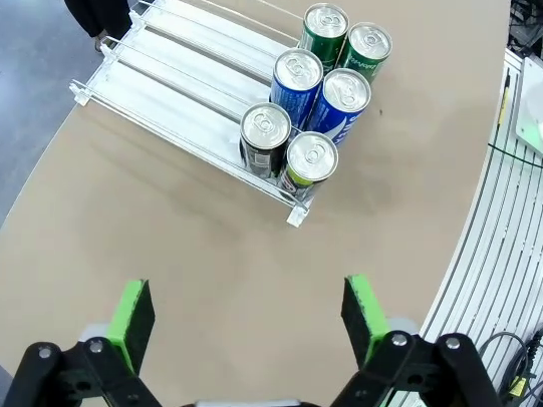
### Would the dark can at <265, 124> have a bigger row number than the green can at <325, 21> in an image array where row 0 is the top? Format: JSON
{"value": "yes"}

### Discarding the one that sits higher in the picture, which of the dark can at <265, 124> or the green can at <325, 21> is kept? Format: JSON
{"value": "the dark can"}

